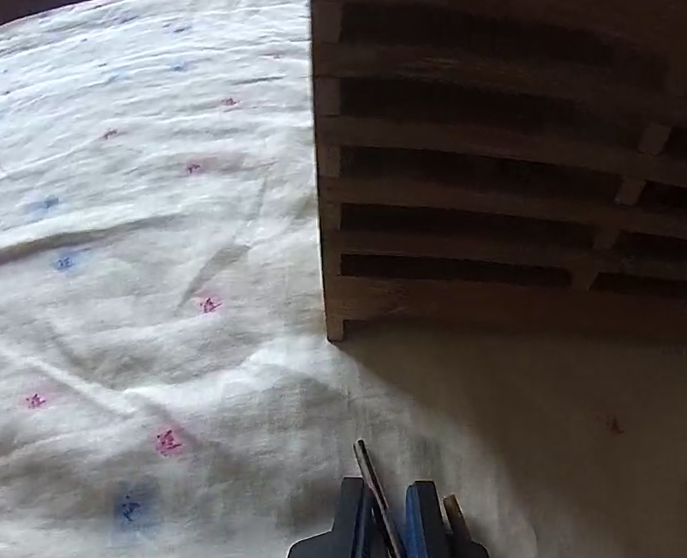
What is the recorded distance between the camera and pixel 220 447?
0.132 m

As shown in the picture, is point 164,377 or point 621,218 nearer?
point 621,218

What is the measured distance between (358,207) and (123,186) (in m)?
0.129

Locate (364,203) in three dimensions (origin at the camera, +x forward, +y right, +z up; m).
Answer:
(0.120, 0.005, 0.017)

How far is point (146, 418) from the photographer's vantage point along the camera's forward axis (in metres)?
0.137

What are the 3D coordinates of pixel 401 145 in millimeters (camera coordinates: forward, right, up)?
(107, 12, 28)

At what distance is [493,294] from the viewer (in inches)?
5.57

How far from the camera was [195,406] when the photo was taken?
14.0cm

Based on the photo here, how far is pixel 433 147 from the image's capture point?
107 millimetres

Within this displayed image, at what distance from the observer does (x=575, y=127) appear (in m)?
0.100

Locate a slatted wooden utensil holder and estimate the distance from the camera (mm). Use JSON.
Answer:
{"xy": [553, 147], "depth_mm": 104}

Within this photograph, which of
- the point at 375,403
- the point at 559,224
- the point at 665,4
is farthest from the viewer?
the point at 375,403

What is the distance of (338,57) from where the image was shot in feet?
0.305

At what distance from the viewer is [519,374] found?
0.488 feet

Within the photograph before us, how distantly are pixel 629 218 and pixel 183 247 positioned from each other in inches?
5.57

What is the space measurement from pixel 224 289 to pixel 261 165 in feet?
0.220

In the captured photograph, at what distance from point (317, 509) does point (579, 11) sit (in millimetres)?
124

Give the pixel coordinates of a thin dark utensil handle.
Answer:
(373, 489)

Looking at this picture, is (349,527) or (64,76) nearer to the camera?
(349,527)

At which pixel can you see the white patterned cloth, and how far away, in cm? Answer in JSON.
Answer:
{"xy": [39, 335], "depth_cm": 15.6}
